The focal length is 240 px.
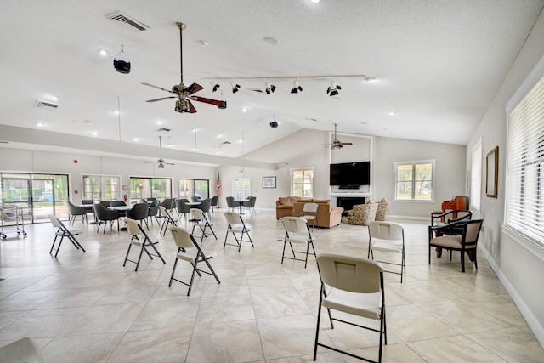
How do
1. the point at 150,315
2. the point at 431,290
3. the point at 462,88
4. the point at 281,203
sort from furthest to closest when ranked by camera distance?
the point at 281,203
the point at 462,88
the point at 431,290
the point at 150,315

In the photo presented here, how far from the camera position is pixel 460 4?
1.91 meters

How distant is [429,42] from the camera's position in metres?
2.46

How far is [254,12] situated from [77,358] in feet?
10.9

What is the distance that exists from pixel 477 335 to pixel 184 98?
411cm

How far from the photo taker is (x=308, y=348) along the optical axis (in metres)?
1.90

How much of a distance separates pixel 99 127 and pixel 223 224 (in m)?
4.92

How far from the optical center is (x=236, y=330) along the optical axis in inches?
84.2

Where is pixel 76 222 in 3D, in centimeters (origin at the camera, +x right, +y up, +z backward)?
(-735, -153, -902)

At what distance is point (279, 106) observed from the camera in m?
6.80

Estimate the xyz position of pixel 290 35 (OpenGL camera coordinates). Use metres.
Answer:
(0.21, 1.65, -2.71)

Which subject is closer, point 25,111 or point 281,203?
point 25,111

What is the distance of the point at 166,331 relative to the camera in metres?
2.11

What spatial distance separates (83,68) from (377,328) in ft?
19.6

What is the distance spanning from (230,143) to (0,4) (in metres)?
8.60

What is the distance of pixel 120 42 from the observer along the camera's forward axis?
3619 mm

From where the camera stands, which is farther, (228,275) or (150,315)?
(228,275)

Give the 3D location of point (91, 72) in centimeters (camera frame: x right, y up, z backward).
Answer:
(-344, 207, -457)

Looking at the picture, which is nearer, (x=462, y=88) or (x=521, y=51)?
(x=521, y=51)

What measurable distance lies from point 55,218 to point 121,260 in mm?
1513

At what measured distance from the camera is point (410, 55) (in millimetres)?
2785

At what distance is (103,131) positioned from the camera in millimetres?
7867

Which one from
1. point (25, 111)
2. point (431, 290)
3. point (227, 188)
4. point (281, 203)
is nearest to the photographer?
point (431, 290)
